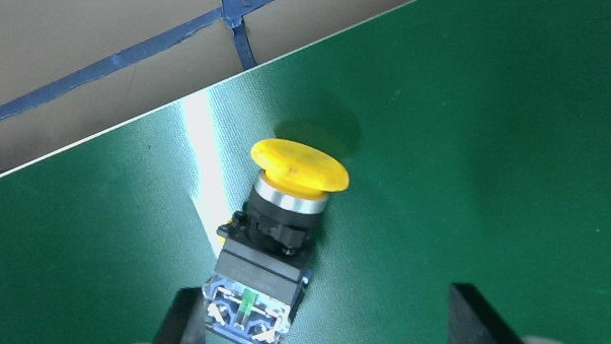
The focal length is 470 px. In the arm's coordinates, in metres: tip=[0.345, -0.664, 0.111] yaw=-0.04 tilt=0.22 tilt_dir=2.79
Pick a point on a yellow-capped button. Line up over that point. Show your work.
Yellow-capped button: pixel (297, 168)
Going straight down, the gripper lands at: (336, 268)
Error right in the image ≈ -0.013 m
Error up in the image ≈ 0.044 m
Image right, in the arm's axes = (cos(yaw), sin(yaw)) = (cos(-0.04), sin(-0.04)) = (0.999, -0.040)
Image up, in the arm's axes = (-sin(yaw), cos(yaw)) = (0.040, 0.999)
Move = error right * image right + error up * image up = -0.013 * (0.999, -0.040) + 0.044 * (0.040, 0.999) = (-0.011, 0.044) m
Goal = tip + move = (0.345, -0.664) + (-0.011, 0.044) = (0.334, -0.620) m
Distance to move = sqrt((-0.011)^2 + 0.044^2) = 0.045 m
Lined up before moving (within 0.02 m)? 0.045 >= 0.02, so no
